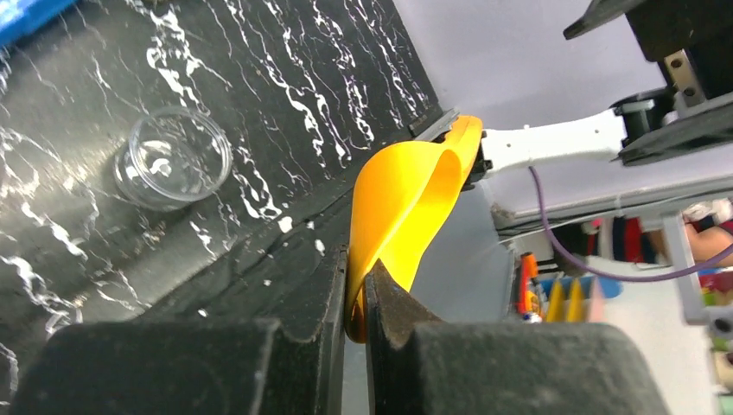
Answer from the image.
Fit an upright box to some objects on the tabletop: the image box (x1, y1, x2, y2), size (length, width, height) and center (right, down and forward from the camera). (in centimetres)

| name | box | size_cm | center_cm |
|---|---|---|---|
| clear glass cup | [114, 106, 233, 212] | [11.9, 9.4, 5.5] | [-17.3, -5.3, 35.3] |

